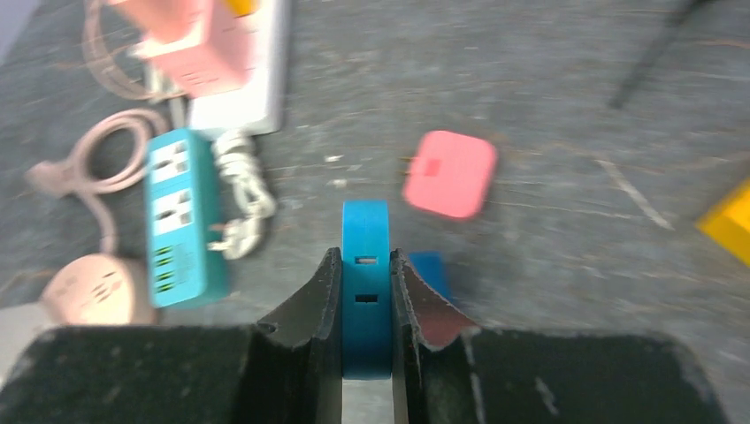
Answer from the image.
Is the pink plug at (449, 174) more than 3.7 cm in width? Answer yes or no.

yes

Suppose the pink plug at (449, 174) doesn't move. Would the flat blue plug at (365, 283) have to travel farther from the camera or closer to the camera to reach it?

farther

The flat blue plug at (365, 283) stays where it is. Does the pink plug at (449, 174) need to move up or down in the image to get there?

down

